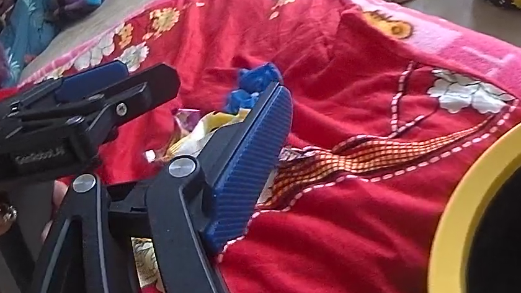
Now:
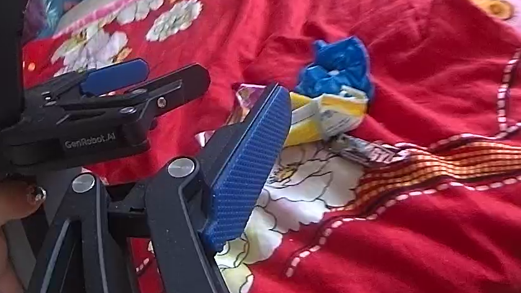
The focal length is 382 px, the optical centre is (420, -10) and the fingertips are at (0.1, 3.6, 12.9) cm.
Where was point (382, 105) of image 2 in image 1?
[297, 119]
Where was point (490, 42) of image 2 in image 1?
[387, 58]
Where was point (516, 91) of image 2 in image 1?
[407, 97]
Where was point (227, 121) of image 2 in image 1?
[169, 141]
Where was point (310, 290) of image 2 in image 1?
[236, 271]
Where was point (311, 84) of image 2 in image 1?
[236, 104]
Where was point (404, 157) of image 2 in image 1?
[309, 158]
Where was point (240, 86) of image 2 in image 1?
[178, 111]
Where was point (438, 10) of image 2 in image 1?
[341, 35]
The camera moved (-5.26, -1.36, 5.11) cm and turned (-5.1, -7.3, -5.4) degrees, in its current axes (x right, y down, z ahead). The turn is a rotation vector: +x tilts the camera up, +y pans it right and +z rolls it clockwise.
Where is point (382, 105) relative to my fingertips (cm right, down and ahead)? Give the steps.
Match in image 1: (297, 119)
Lens distortion: too large to triangulate
Depth ≈ 29.9 cm
Right of the camera ≈ -3.1 cm
Down from the camera ≈ 9.4 cm
Offset = (right, down, depth) − fingertips = (-3.1, 9.4, 29.9) − (0.1, 3.6, 12.9) = (-3.2, 5.8, 17.0) cm
Would the fingertips close on that exact spot? no
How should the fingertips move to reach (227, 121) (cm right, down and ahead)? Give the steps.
Match in image 1: (169, 141)
Lens distortion: too large to triangulate
Depth ≈ 28.4 cm
Right of the camera ≈ -16.7 cm
Down from the camera ≈ 11.3 cm
Offset = (right, down, depth) − fingertips = (-16.7, 11.3, 28.4) − (0.1, 3.6, 12.9) = (-16.8, 7.7, 15.5) cm
Would the fingertips close on that exact spot? no
